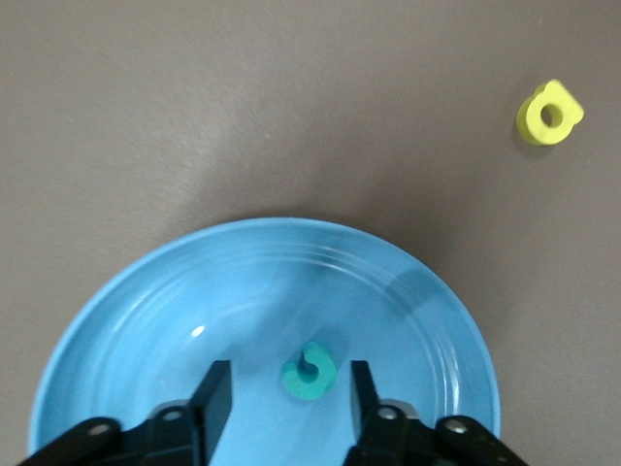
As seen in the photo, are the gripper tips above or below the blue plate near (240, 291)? Below
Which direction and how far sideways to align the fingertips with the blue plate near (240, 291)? Left by 0.9in
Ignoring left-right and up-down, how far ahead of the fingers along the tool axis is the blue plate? 0.3in
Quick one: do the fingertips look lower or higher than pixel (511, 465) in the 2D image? Higher
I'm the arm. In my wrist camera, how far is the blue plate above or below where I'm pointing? Up by 1.5in
